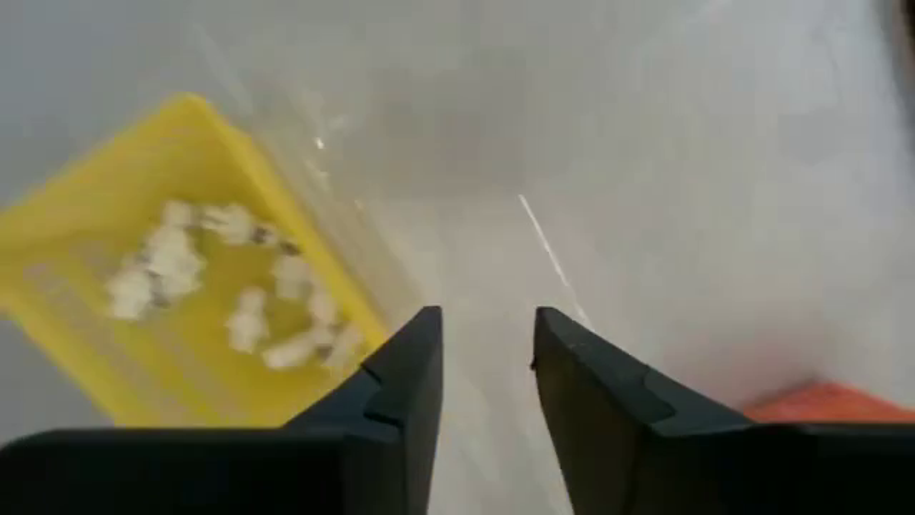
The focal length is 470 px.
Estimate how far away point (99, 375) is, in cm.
19.3
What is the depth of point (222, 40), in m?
0.207
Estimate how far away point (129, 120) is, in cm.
21.3
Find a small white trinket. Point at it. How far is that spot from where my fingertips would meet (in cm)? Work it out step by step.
Where the fingertips would meet: pixel (499, 336), depth ≈ 10.9 cm
Small white trinket: pixel (249, 329), depth ≈ 23.3 cm
Ahead = object depth − fingertip depth = 23.3 − 10.9 = 12.4 cm
Right of the fingertips ≈ -11.3 cm
Down from the fingertips ≈ 1.8 cm
Total distance = √(ahead² + right² + down²) = √(12.4² + (-11.3)² + 1.8²) = 16.9 cm
